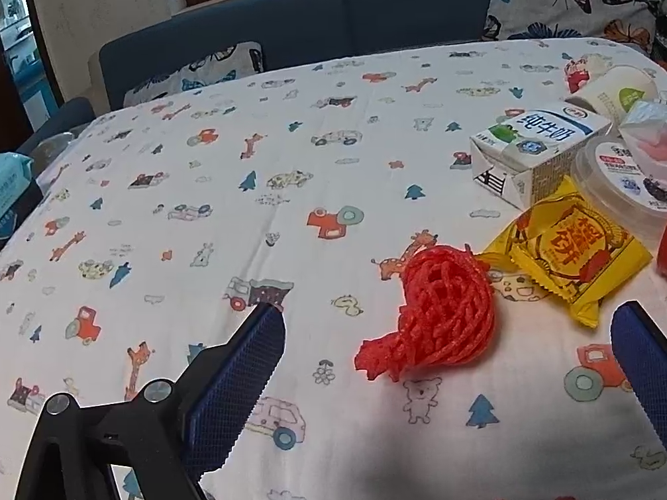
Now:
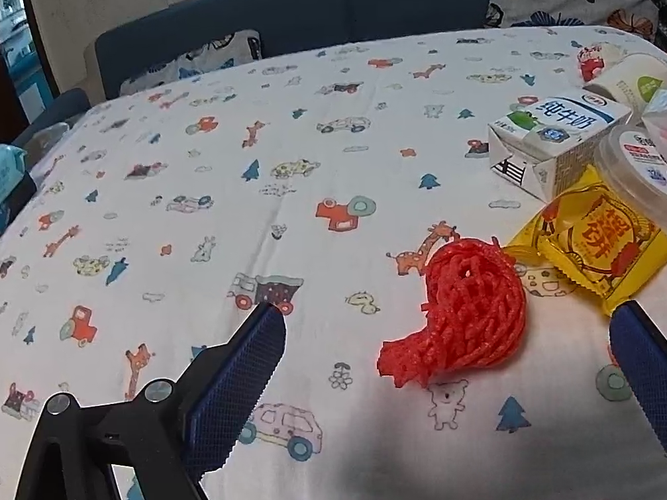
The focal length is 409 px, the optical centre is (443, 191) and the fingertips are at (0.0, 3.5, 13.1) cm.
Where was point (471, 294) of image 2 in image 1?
[439, 296]
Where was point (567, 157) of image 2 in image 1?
[544, 168]
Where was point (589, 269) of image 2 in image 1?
[557, 275]
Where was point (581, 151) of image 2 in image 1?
[558, 163]
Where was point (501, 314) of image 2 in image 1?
[467, 315]
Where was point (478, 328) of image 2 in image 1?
[445, 328]
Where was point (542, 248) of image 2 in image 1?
[514, 254]
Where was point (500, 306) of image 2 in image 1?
[467, 308]
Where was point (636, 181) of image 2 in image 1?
[610, 191]
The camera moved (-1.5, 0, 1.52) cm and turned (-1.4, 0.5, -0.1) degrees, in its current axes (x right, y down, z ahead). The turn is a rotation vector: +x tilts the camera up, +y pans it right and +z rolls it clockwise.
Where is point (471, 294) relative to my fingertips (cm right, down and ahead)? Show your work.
Match in image 1: (439, 296)
Lens distortion: small
With the camera's turn undone = (439, 296) rotated by (1.4, -0.5, 0.1) degrees = (435, 285)
Disparity in x = 435 - 471 = -36 px
Pixels from centre = 435 - 443 = -8 px
Depth = (focal length · move right - pixels from centre · move ahead) / disparity = (409 · (-1.5) - (-8) · 1.52) / (-36) = (-613.5 - (-12.16)) / (-36) = -601.34 / (-36) = 16.7 cm
Right of the camera = (x - centre x) · depth / focal length = (471 - 443) · 16.7 / 409 = 1.1 cm
Down from the camera = (y - centre y) · depth / focal length = (294 - 191) · 16.7 / 409 = 4.2 cm
From the fingertips = (right, down, depth) - fingertips = (1.1, 4.2, 16.7) - (0.0, 3.5, 13.1) = (1.1, 0.7, 3.6) cm
Would the fingertips close on that exact spot? no
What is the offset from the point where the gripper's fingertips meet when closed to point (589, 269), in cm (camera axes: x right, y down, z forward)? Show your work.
Match in image 1: (557, 275)
Lens distortion: too large to triangulate
Estimated depth ≈ 18.9 cm
Right of the camera ≈ 7.2 cm
Down from the camera ≈ 3.8 cm
From the fingertips = (right, down, depth) - fingertips = (7.2, 3.8, 18.9) - (0.0, 3.5, 13.1) = (7.2, 0.3, 5.8) cm
Would the fingertips close on that exact spot? no
